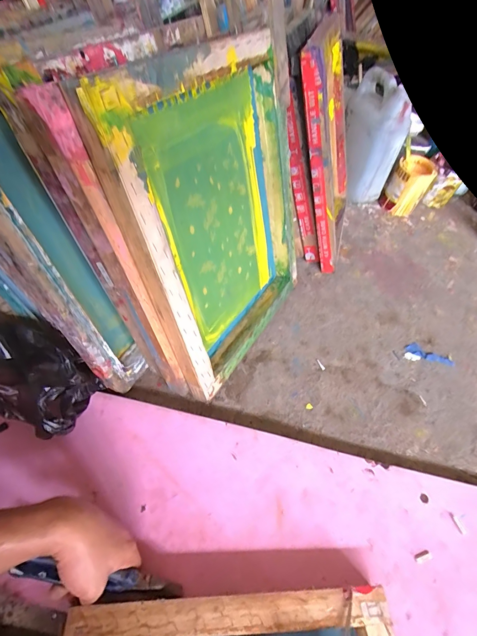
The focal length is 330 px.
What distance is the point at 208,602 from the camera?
0.39m

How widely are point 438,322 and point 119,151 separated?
2.406ft

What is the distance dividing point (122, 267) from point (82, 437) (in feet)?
0.91

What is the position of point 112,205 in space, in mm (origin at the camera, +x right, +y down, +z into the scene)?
(-133, -118, 350)

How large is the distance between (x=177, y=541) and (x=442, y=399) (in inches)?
20.94

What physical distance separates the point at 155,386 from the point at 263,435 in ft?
0.68

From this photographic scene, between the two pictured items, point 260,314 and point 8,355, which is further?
point 260,314

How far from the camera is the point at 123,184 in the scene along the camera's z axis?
0.32 m

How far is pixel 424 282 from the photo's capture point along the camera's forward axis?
0.82 metres

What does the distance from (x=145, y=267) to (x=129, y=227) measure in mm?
52

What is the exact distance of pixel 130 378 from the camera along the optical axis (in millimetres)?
567

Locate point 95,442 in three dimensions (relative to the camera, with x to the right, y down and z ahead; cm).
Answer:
(-21.4, 18.8, 49.8)

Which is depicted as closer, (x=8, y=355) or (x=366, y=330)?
(x=8, y=355)

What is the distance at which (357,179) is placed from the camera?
941 mm

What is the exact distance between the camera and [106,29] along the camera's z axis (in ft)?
1.29

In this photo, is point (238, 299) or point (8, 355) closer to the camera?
point (8, 355)

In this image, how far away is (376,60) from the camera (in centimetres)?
165.3

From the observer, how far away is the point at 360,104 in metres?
0.87

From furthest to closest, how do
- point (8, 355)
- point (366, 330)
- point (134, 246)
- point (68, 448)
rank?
point (366, 330) > point (68, 448) > point (8, 355) > point (134, 246)

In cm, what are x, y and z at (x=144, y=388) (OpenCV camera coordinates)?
(-16.7, 12.5, 59.0)

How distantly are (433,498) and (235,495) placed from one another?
0.31 metres

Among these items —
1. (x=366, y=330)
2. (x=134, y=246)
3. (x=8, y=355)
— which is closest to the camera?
(x=134, y=246)

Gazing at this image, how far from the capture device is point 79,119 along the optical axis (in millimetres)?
284
